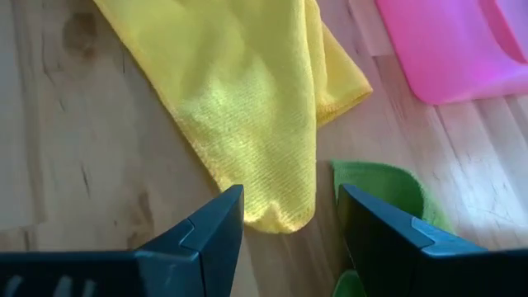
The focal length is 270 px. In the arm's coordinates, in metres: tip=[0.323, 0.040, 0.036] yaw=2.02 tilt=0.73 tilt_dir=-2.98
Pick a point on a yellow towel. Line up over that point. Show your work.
Yellow towel: at (253, 74)
Where the gripper would land: (276, 202)
Error right in the picture ≈ -0.012 m
Error up in the picture ≈ 0.075 m
Picture right, in the arm's axes = (cos(yaw), sin(yaw)) = (cos(2.02), sin(2.02)) = (-0.434, 0.901)
Picture up, in the arm's axes = (-sin(yaw), cos(yaw)) = (-0.901, -0.434)
Move = error right · picture right + error up · picture up = -0.012 · (-0.434, 0.901) + 0.075 · (-0.901, -0.434) = (-0.062, -0.043) m
Target = tip + move = (0.323, 0.040) + (-0.062, -0.043) = (0.261, -0.003) m
Distance to move = √((-0.062)² + (-0.043)²) = 0.075 m
Lined up before moving (within 0.02 m)? 0.075 ≥ 0.02, so no
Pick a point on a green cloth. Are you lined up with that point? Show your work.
Green cloth: at (385, 181)
Where the gripper would land: (276, 202)
Error right in the picture ≈ 0.076 m
Error up in the picture ≈ 0.018 m
Picture right, in the arm's axes = (cos(yaw), sin(yaw)) = (cos(2.02), sin(2.02)) = (-0.434, 0.901)
Picture up, in the arm's axes = (-sin(yaw), cos(yaw)) = (-0.901, -0.434)
Move = error right · picture right + error up · picture up = 0.076 · (-0.434, 0.901) + 0.018 · (-0.901, -0.434) = (-0.049, 0.061) m
Target = tip + move = (0.323, 0.040) + (-0.049, 0.061) = (0.274, 0.101) m
Distance to move = √((-0.049)² + 0.061²) = 0.078 m
Lined up (within 0.02 m)? 0.078 ≥ 0.02, so no
